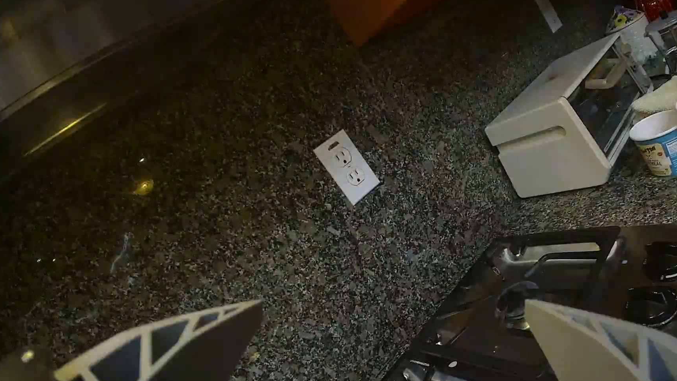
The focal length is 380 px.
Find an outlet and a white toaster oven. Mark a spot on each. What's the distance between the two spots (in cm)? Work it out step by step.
Outlet: at (338, 153), depth ~ 64.0 cm
White toaster oven: at (559, 137), depth ~ 69.4 cm
Gap in the image plane ~ 40.0 cm
Depth gap = 69.4 - 64.0 = 5.4 cm
Straight-line distance = sqrt(gap in the image plane**2 + depth gap**2) = sqrt(40.0**2 + 5.4**2) = 40.4 cm
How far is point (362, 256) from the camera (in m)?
0.640
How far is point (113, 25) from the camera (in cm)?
42.2
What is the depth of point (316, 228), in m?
0.604
